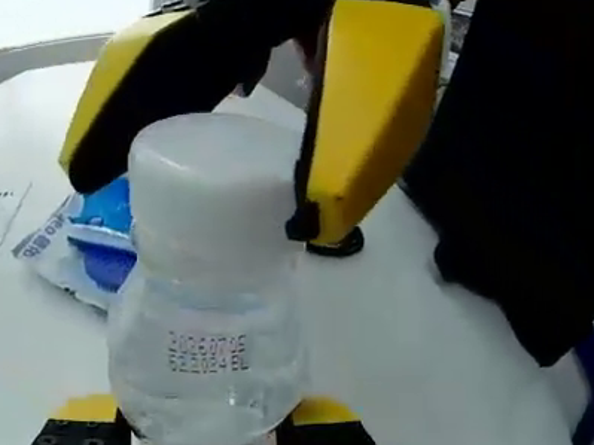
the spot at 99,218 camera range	24.0 cm
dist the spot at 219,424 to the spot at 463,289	34.3 cm
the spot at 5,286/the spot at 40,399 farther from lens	the spot at 5,286
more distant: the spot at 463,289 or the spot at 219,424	the spot at 463,289
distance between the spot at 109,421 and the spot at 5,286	25.6 cm
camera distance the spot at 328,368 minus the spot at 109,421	15.7 cm
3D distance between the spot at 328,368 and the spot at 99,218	23.3 cm
